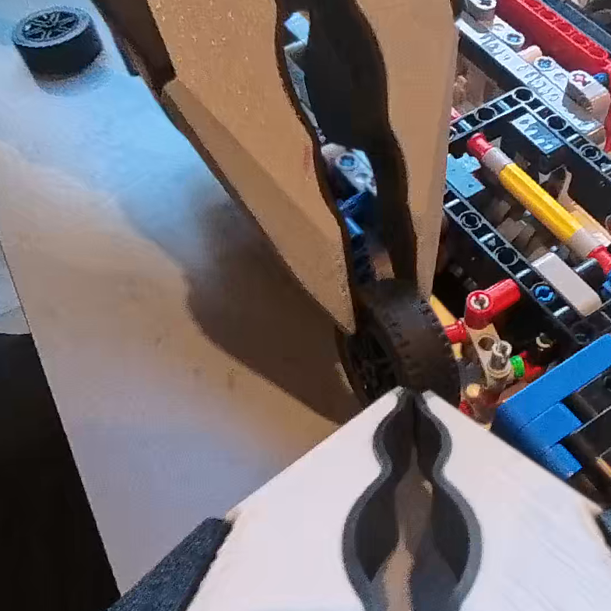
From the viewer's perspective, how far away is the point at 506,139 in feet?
0.710

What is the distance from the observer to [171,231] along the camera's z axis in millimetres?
304

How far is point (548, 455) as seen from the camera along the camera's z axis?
0.137m

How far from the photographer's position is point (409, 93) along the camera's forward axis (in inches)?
6.06

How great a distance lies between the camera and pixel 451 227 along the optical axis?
19.1cm

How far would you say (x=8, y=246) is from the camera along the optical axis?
1.035 ft
